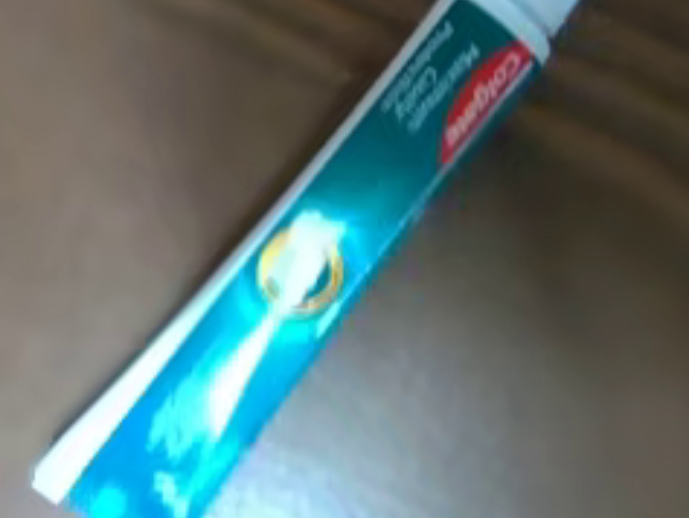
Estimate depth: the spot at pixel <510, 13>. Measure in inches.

6.4 in from the camera.

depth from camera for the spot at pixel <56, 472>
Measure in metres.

It's 0.185 m away.

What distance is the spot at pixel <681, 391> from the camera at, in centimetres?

The depth is 18.6 cm.

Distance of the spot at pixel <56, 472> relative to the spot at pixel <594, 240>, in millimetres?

Around 116 mm, point to point.

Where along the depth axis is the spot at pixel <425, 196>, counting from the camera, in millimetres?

Somewhere near 170 mm.

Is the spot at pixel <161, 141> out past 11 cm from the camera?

yes

